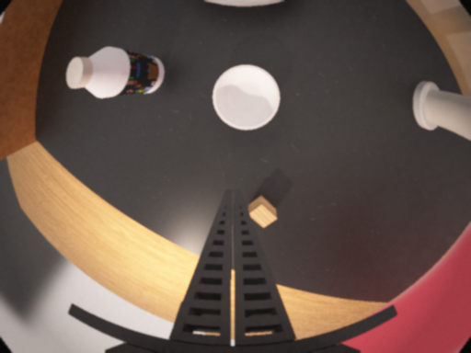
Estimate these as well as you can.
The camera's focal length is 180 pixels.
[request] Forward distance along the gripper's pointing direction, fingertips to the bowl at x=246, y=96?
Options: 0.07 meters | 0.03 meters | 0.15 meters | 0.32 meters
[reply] 0.15 meters
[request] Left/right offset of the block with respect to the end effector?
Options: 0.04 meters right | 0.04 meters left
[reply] 0.04 meters right
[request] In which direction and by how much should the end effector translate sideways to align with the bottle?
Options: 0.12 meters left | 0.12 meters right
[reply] 0.12 meters left
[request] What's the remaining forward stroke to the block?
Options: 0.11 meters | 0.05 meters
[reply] 0.11 meters
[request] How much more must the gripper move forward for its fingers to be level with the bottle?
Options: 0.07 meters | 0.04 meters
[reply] 0.07 meters
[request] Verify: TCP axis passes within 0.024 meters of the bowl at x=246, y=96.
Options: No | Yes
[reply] No
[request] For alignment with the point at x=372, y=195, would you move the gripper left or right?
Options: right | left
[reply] right
